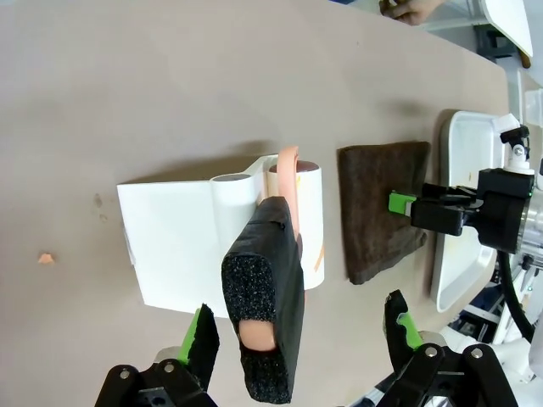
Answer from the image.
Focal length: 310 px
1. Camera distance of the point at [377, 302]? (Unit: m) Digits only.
0.414
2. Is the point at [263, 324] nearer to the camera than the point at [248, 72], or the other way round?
point at [263, 324]
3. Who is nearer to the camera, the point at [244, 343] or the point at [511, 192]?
point at [244, 343]
